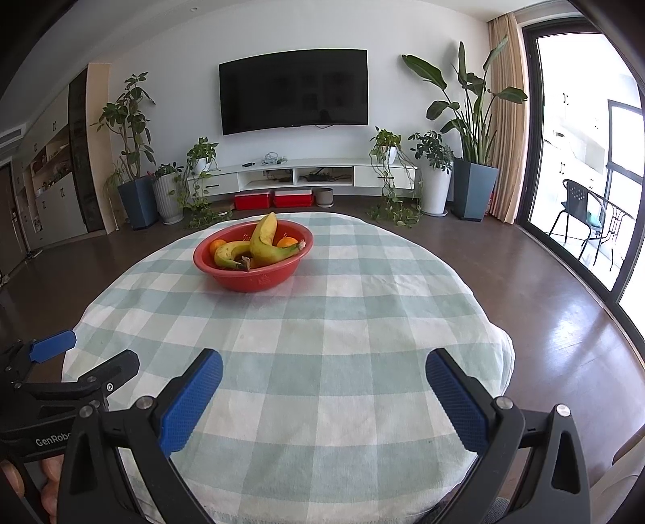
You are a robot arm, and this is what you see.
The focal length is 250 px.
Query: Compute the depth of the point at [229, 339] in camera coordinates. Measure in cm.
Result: 28.5 centimeters
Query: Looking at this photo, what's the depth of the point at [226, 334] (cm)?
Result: 29.3 centimeters
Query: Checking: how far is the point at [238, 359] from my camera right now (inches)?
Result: 10.3 inches
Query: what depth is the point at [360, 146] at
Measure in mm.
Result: 2059 millimeters
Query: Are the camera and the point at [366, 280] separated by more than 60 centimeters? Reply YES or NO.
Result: NO
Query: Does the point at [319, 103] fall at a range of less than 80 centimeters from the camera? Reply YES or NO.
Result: NO
